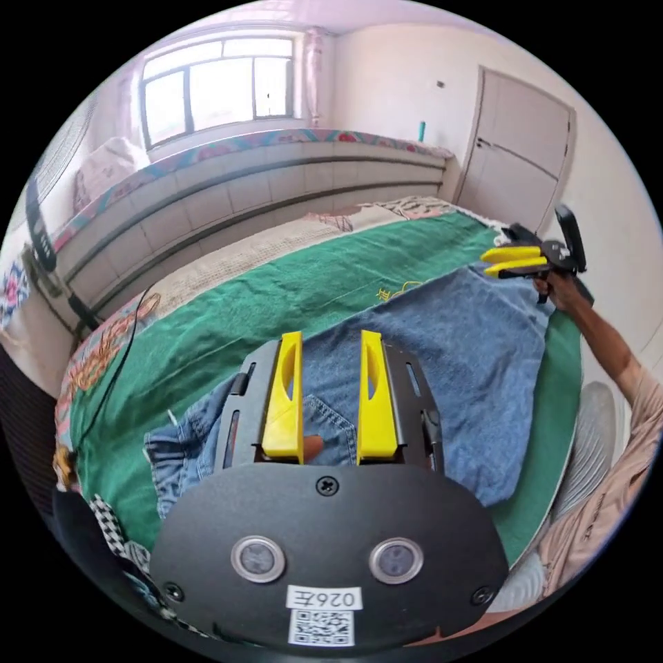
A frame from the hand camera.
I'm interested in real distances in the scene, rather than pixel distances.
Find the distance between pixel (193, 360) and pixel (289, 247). 36.7 centimeters
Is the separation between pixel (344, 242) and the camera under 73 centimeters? yes
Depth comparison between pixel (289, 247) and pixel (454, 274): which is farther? pixel (289, 247)
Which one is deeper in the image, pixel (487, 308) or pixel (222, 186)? pixel (222, 186)
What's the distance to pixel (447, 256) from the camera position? 47.7 centimeters
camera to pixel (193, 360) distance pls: 27.4 centimeters
